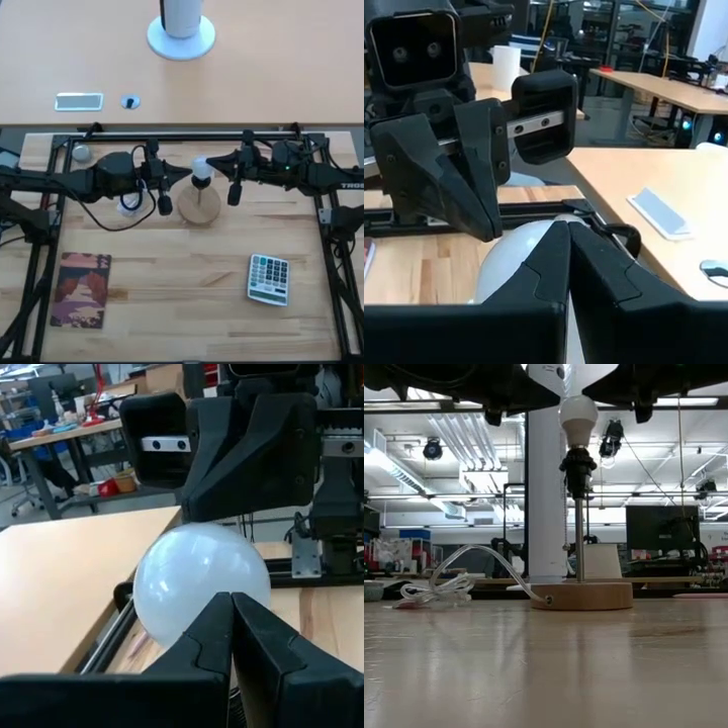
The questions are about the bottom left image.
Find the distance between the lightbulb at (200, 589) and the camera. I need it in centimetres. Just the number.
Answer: 12.6
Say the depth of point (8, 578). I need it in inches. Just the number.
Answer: 34.9
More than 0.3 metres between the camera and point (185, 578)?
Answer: Nope
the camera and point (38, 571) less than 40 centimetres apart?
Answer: Nope
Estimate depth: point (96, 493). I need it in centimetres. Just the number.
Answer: 264.0
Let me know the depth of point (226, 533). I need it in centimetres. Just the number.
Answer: 14.0
